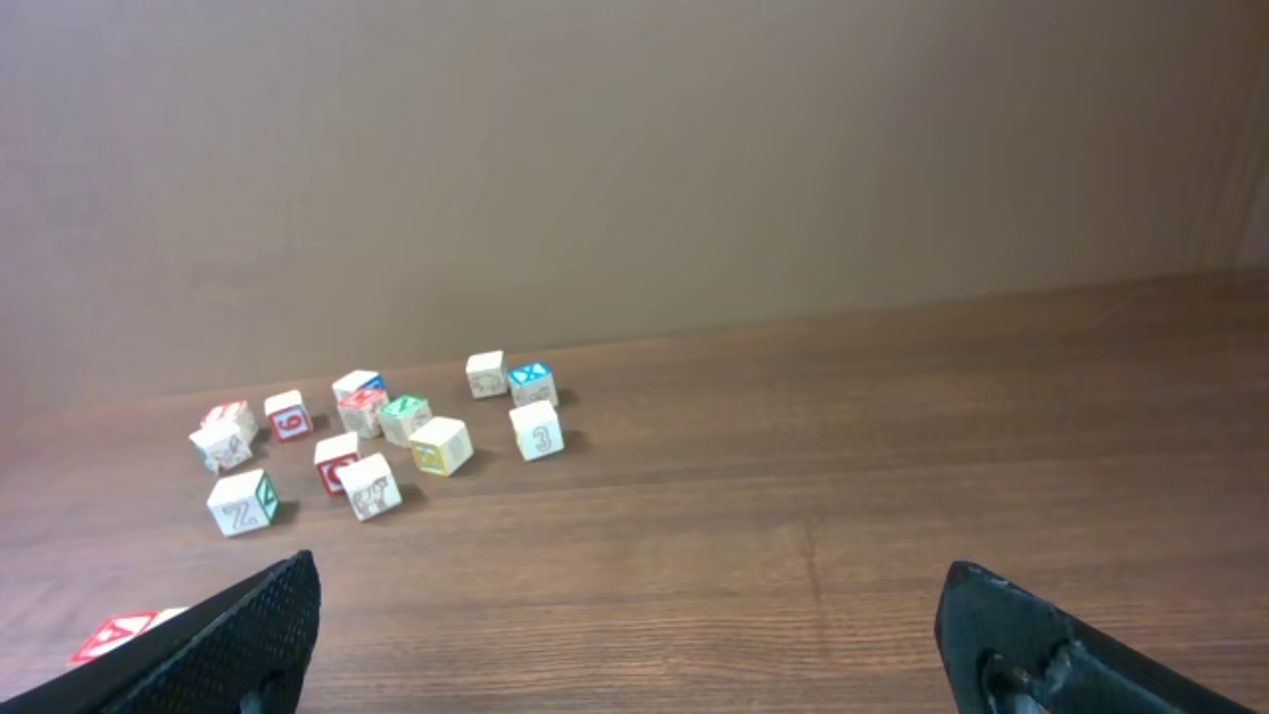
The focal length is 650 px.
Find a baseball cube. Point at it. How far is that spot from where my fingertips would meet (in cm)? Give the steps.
Where the fingertips would meet: at (627, 591), depth: about 9.5 cm
Baseball cube: at (244, 496), depth: about 42.8 cm
Ahead = object depth - fingertip depth = 42.8 - 9.5 = 33.3 cm
Right of the fingertips: about -25.7 cm
Down from the fingertips: about 6.0 cm
Straight-line distance = sqrt(ahead^2 + right^2 + down^2) = sqrt(33.3^2 + (-25.7)^2 + 6.0^2) = 42.5 cm
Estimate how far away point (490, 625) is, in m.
0.34
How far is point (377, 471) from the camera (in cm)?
43.3
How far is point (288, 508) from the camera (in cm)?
45.7
